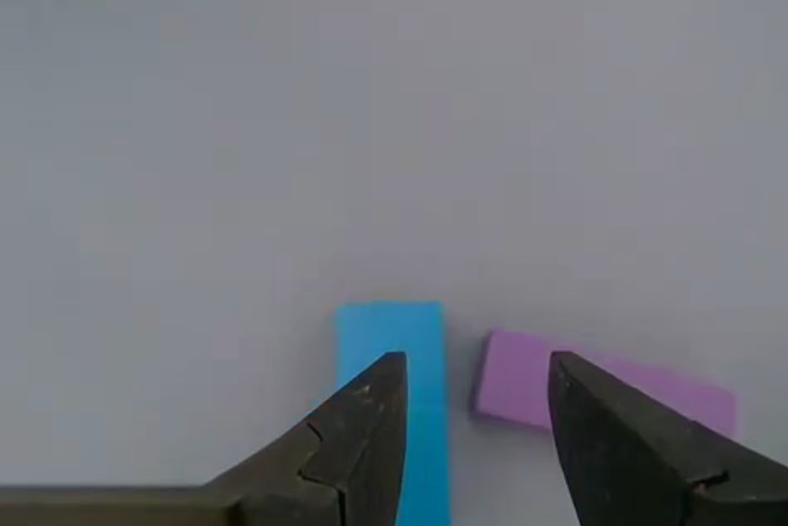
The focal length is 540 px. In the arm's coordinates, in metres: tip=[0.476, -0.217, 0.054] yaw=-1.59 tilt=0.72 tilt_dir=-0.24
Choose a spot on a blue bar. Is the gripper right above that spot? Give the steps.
Blue bar: pixel (423, 402)
Spot straight below the gripper: (447, 405)
Error right in the picture ≈ -0.006 m
Error up in the picture ≈ 0.001 m
Picture right, in the arm's axes = (cos(yaw), sin(yaw)) = (cos(-1.59), sin(-1.59)) = (-0.019, -1.000)
Picture up, in the arm's axes = (-sin(yaw), cos(yaw)) = (1.000, -0.019)
Move = error right × picture right + error up × picture up = -0.006 × (-0.019, -1.000) + 0.001 × (1.000, -0.019) = (0.001, 0.006) m
Target = tip + move = (0.476, -0.217) + (0.001, 0.006) = (0.477, -0.211) m
Length of the move = √(0.001² + 0.006²) = 0.006 m
Lined up (within 0.02 m)? 0.006 < 0.02, so yes
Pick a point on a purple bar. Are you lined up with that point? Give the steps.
Purple bar: pixel (521, 379)
Spot straight below the gripper: (447, 405)
Error right in the picture ≈ 0.020 m
Error up in the picture ≈ 0.007 m
Picture right, in the arm's axes = (cos(yaw), sin(yaw)) = (cos(-1.59), sin(-1.59)) = (-0.019, -1.000)
Picture up, in the arm's axes = (-sin(yaw), cos(yaw)) = (1.000, -0.019)
Move = error right × picture right + error up × picture up = 0.020 × (-0.019, -1.000) + 0.007 × (1.000, -0.019) = (0.007, -0.020) m
Target = tip + move = (0.476, -0.217) + (0.007, -0.020) = (0.483, -0.237) m
Length of the move = √(0.007² + (-0.020)²) = 0.021 m
Lined up (within 0.02 m)? 0.021 ≥ 0.02, so no
